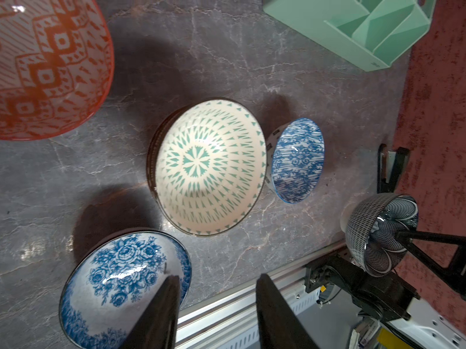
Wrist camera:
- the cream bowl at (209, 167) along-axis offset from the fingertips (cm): 14.2
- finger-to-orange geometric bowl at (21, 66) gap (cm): 21.4
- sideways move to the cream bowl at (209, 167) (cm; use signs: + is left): 0.9
